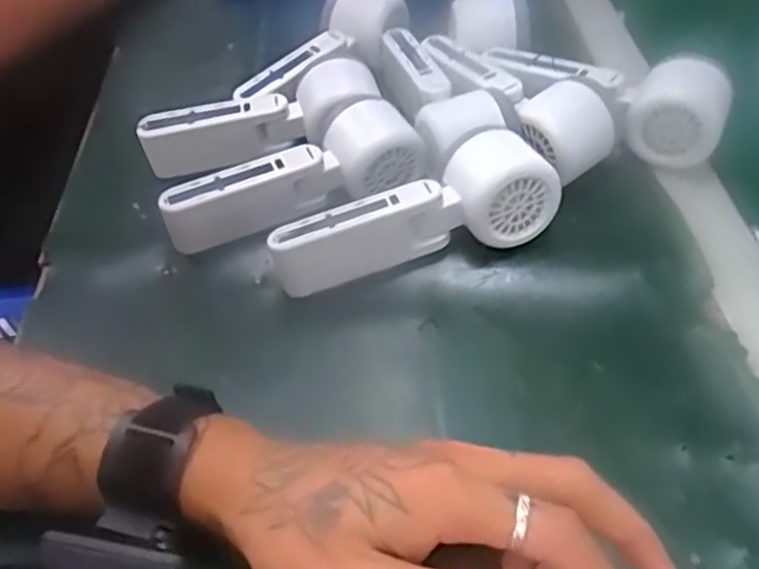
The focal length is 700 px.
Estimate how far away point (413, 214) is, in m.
0.389
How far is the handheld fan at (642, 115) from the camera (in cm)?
47.2
